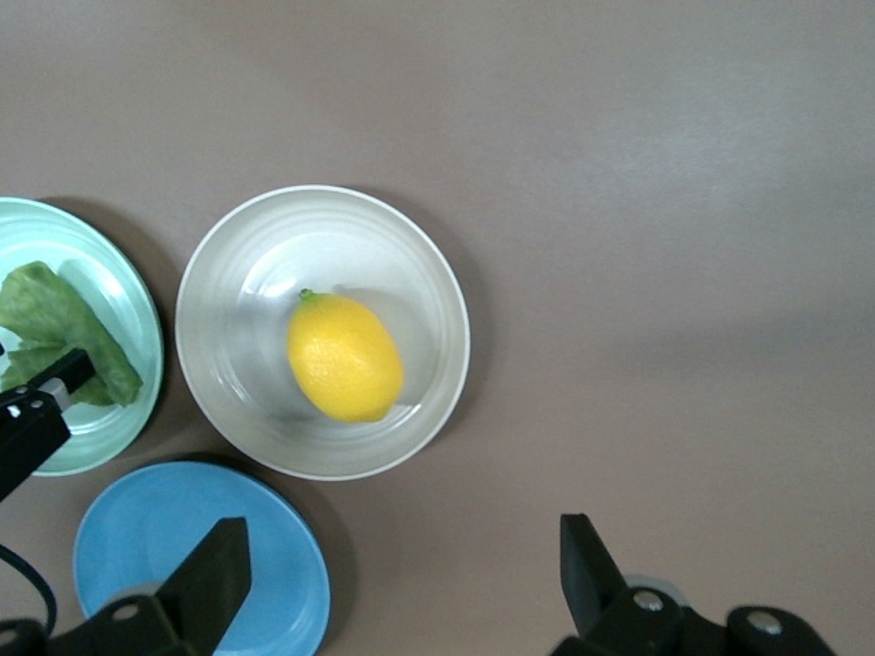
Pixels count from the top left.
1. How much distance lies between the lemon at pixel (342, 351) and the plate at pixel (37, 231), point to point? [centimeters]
24.2 cm
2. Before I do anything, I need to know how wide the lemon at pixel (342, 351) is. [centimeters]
6.6 cm
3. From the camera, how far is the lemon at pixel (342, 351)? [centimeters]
30.6 cm
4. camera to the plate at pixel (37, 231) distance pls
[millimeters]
362 mm
